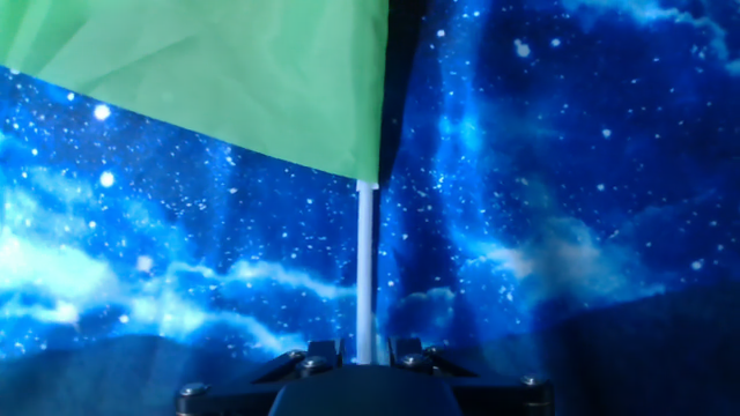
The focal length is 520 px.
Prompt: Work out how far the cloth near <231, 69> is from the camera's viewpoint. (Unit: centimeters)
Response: 29 centimeters

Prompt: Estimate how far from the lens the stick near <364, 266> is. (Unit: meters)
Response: 0.28 meters

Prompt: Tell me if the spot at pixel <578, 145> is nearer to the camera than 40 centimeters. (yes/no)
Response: yes

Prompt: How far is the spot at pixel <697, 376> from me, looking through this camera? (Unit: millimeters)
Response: 265 millimeters

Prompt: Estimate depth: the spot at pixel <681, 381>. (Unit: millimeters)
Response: 265 millimeters

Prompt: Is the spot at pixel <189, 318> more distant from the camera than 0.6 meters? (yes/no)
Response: no

